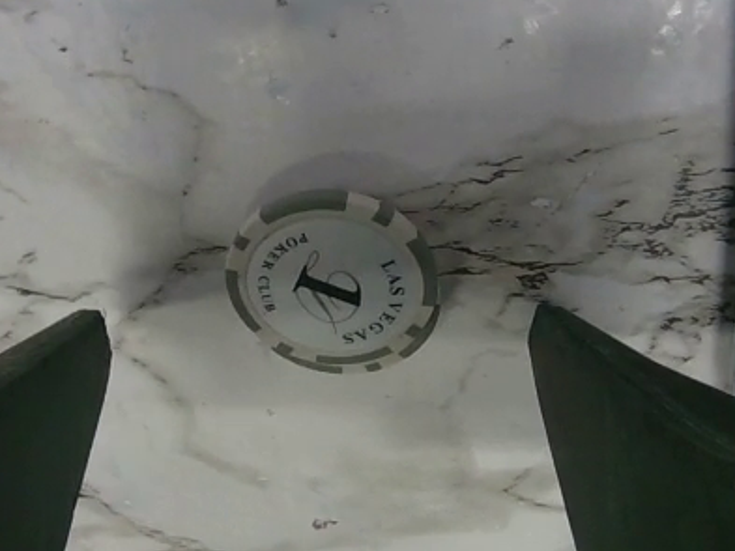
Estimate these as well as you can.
1. How much is the distance from the white disc @ [333, 282] to the spot at [195, 240]? Measure in cm. Digits only.
2.9
2. At what distance from the camera does the spot at [444, 202] appear? Measure in cm. Digits only.
13.7
3. Estimate the camera's range to the white disc @ [333, 282]. Measure in cm. Digits only.
14.7
4. Distance from the spot at [201, 241] to the spot at [640, 185]? Measure in cm. Digits only.
8.4
